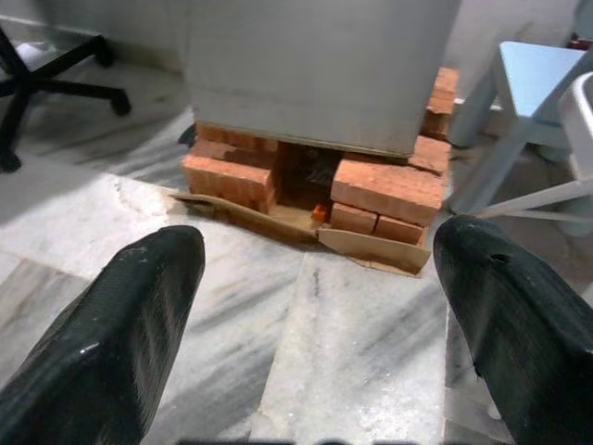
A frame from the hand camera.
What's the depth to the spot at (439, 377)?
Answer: The depth is 69.3 cm.
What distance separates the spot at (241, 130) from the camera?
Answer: About 78.4 cm.
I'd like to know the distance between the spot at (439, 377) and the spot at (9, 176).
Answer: Approximately 117.2 cm.
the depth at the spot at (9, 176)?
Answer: Around 100.0 cm.
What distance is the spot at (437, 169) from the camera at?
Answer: Close to 75.6 cm.
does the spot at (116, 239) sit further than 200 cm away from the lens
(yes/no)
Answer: No
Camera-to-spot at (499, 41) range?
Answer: It's about 90.3 cm away.
